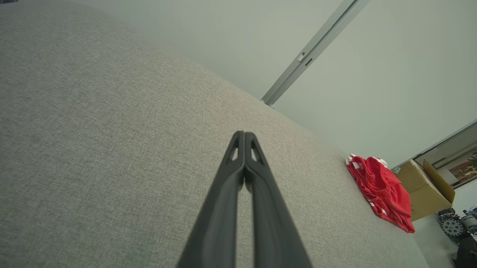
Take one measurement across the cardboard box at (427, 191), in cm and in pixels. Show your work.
Actual size ≈ 27.9 cm
Opposite edges: (417, 164), (435, 212)
Apparent size = √((435 - 417)² + (212 - 164)²) = 51 px
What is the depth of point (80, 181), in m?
0.142
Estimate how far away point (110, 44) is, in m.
0.264
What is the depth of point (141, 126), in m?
0.203
